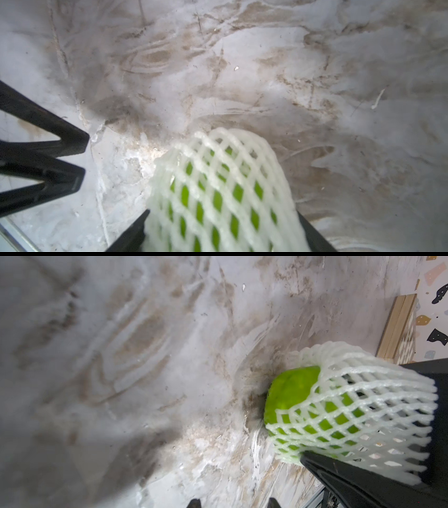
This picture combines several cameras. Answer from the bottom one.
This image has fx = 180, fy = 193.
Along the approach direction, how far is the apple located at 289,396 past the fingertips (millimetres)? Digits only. 56
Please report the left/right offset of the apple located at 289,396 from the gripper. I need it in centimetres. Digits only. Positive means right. 3.9
